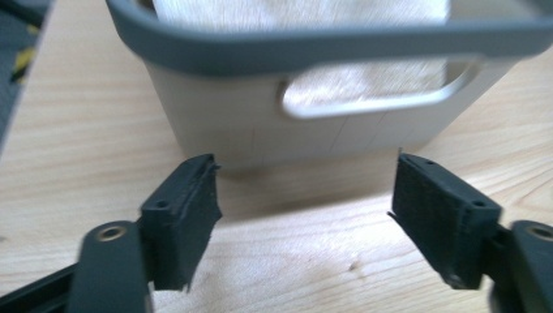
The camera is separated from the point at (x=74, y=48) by 19.7cm.
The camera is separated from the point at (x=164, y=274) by 7.0cm.
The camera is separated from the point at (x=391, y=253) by 14.9cm.
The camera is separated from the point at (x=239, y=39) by 7.9cm.
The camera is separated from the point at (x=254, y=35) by 8.0cm.
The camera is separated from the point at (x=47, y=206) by 14.0cm.
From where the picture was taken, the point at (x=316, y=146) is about 15.6cm away.
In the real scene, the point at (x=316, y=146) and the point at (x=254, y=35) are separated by 8.6cm, point to point.
